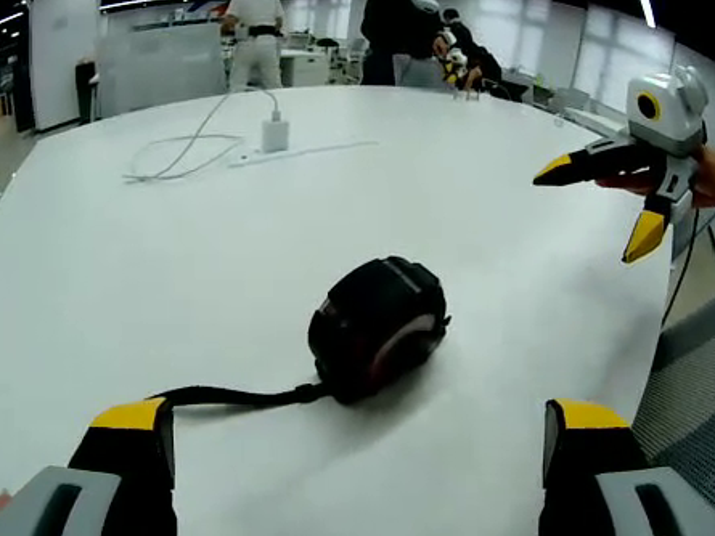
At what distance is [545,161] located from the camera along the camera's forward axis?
0.71 meters

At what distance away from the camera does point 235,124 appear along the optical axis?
65.7 cm

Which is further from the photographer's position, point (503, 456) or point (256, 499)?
point (503, 456)

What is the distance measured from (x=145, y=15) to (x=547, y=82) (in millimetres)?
7362

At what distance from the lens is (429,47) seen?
130.7cm

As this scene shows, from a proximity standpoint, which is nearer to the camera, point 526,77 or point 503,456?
point 503,456

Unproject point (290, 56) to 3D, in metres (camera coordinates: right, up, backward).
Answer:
(-0.664, 1.992, -2.733)

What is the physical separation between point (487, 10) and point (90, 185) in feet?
21.84

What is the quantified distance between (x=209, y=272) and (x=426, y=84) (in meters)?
1.51

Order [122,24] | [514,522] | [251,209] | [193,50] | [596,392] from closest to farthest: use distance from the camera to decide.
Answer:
[514,522]
[596,392]
[251,209]
[193,50]
[122,24]

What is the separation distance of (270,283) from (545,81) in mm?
5972

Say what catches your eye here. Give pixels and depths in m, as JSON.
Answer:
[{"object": "tape measure", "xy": [379, 323], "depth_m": 0.171}]

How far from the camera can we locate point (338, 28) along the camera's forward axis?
5.40 m

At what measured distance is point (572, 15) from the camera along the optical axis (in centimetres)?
345.9

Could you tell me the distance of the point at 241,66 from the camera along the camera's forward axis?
2.40 meters

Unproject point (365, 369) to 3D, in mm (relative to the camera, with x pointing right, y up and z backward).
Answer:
(4, -56, -180)

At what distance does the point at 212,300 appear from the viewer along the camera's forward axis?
0.27 metres

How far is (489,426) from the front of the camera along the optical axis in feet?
0.67
